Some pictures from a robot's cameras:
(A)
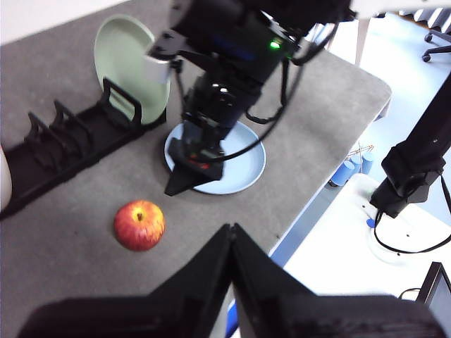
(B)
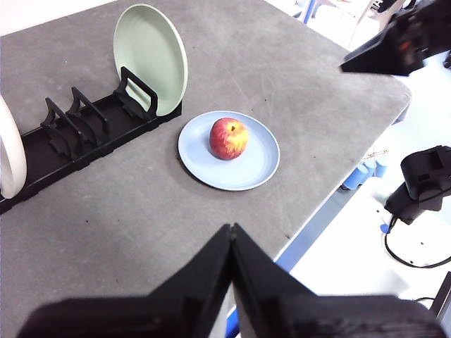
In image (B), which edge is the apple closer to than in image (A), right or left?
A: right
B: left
A
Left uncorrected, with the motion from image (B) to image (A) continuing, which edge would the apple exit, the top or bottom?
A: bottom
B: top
A
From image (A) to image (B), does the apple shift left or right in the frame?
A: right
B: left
A
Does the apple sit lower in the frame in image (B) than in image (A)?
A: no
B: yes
A
